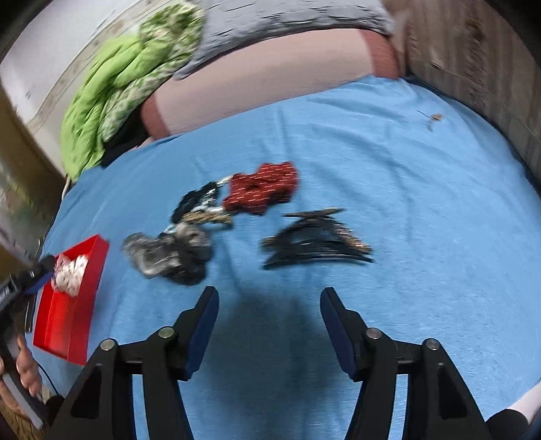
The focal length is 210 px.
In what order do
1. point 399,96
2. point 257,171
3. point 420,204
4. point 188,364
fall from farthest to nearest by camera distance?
1. point 399,96
2. point 257,171
3. point 420,204
4. point 188,364

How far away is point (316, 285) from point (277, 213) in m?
0.099

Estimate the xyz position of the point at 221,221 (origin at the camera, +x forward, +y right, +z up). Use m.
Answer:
(0.257, -0.060, -0.002)

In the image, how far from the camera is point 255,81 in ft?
1.560

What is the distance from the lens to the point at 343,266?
184 millimetres

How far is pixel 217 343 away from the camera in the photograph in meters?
0.167

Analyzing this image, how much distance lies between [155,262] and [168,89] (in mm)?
561

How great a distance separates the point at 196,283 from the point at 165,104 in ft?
1.811

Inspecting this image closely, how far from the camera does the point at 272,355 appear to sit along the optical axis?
0.490ft

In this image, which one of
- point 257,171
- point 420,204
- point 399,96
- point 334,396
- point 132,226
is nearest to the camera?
point 334,396

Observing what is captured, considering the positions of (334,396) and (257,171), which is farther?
(257,171)

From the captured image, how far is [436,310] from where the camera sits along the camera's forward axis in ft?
0.415

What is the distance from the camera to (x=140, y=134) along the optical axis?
606 millimetres

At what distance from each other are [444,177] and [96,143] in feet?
3.242

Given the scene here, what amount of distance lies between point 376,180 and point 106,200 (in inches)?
23.43

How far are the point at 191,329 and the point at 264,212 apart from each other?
0.617 ft

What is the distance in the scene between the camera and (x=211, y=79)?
0.471 meters

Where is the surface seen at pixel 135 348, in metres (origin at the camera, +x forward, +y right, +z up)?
(0.059, -0.053, -0.049)

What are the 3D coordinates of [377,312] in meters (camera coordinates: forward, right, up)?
(0.147, 0.088, -0.074)

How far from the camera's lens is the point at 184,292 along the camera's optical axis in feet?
0.699

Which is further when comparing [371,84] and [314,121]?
[371,84]

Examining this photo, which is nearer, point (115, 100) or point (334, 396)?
point (334, 396)

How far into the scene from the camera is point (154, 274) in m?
0.174
